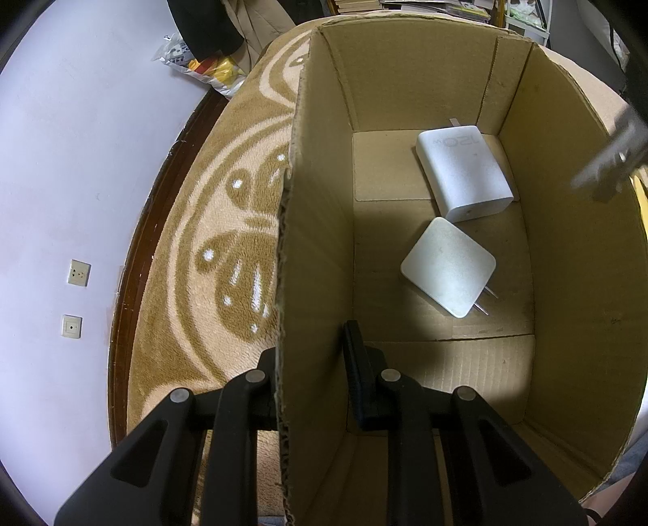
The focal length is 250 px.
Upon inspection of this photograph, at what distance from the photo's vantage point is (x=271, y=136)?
239mm

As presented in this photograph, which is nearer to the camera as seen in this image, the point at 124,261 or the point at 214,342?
the point at 214,342

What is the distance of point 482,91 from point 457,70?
0.092 feet

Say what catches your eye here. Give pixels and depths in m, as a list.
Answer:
- open cardboard box (316, 227): 0.092 m
- smaller plug adapter (448, 271): 0.133 m
- large block (466, 174): 0.133 m

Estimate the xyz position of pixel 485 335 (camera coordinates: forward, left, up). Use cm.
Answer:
(13.5, -10.9, -4.7)

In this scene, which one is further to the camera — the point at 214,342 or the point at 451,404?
the point at 214,342

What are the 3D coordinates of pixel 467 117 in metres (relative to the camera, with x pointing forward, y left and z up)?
(0.151, -0.119, 0.119)

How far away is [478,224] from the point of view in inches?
5.92

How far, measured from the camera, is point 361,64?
12.1 cm

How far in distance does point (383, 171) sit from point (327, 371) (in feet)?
0.482

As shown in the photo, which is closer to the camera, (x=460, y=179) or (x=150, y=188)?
(x=460, y=179)

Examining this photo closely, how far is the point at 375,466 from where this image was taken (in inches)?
5.04

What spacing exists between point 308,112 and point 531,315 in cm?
18.5

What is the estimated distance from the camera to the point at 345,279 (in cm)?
13.9

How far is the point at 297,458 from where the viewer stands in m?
0.066

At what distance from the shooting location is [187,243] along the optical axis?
9.35 inches

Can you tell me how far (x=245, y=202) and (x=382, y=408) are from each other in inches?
8.26

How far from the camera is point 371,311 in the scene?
6.25 inches
